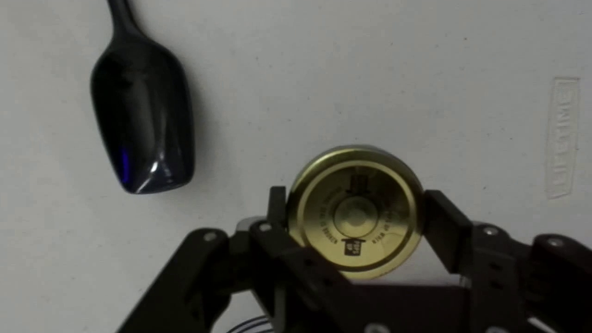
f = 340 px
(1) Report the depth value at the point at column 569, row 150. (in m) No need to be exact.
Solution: approximately 0.22 m
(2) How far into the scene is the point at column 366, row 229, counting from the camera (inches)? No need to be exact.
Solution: approximately 6 in
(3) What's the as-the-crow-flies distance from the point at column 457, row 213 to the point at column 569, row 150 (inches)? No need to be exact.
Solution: approximately 5 in
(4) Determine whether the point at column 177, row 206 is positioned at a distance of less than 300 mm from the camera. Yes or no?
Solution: yes
